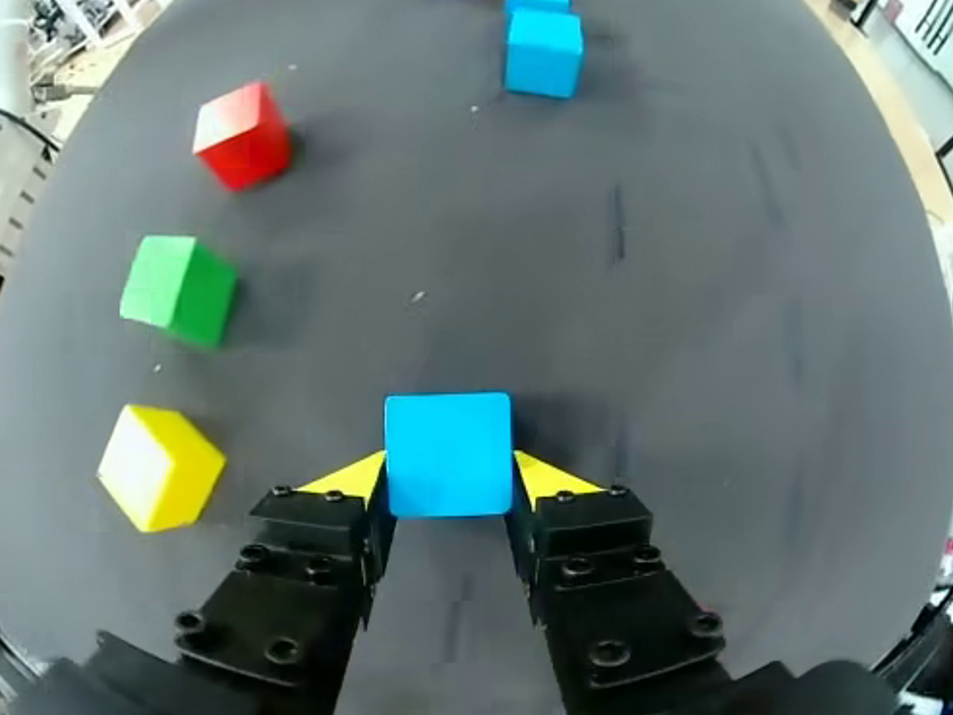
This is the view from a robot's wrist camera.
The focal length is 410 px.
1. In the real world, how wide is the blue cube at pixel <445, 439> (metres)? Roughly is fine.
about 0.03 metres
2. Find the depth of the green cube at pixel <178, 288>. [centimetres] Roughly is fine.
about 11 centimetres
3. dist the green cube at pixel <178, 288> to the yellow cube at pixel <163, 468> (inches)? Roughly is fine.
about 2 inches
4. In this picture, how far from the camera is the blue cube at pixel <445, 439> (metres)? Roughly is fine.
about 0.09 metres
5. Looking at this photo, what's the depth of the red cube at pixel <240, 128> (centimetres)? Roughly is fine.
about 12 centimetres
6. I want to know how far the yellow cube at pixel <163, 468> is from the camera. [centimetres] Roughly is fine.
about 9 centimetres
